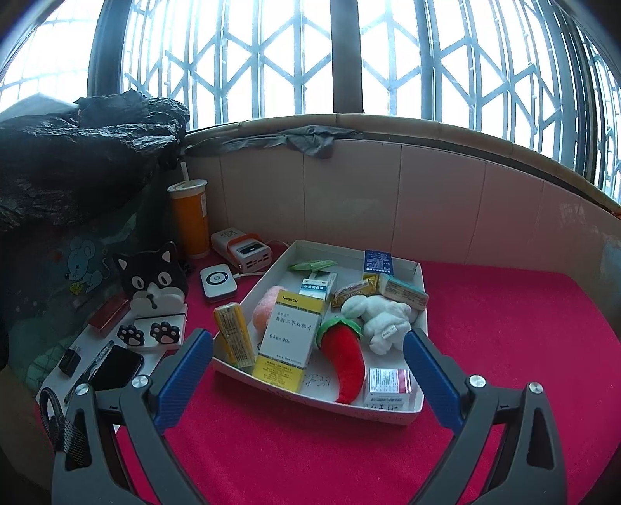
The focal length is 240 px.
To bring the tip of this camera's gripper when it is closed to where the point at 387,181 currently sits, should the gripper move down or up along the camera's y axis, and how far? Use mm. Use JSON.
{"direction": "up", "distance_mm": 197}

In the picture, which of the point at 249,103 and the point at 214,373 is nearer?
the point at 214,373

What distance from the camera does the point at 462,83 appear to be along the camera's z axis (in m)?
0.457

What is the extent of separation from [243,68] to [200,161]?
1.224 feet

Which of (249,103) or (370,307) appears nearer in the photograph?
(370,307)

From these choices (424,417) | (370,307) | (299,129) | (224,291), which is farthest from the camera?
(299,129)

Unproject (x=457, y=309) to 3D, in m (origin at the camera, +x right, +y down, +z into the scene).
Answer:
(0.266, 0.086, 0.360)

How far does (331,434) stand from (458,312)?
29.8cm

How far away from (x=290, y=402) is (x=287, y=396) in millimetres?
18

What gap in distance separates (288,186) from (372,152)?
0.623 feet

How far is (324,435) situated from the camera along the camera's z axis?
0.670 feet

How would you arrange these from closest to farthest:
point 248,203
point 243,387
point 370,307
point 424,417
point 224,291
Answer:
point 424,417, point 243,387, point 370,307, point 224,291, point 248,203

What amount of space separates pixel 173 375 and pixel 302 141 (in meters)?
0.465

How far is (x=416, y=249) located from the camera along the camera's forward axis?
50.4 cm

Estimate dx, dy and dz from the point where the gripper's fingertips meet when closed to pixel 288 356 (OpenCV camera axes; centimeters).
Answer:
(-2.1, 7.0, 11.9)

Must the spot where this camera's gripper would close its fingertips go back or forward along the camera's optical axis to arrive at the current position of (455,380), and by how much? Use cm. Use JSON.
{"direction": "back", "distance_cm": 6.6}

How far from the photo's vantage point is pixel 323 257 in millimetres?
485

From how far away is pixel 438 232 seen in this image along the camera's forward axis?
474mm

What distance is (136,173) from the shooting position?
1.021 ft

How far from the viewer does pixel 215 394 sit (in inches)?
9.53

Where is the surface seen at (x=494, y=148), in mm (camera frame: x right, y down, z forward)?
(429, -262, 380)

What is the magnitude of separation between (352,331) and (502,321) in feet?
0.993

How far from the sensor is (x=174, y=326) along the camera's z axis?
0.282m

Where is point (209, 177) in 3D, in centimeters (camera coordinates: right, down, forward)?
(-23.9, -20.3, 51.8)

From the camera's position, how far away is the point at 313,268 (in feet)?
1.299

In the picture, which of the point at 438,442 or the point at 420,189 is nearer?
the point at 438,442

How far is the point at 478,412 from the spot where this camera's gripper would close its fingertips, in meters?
0.098
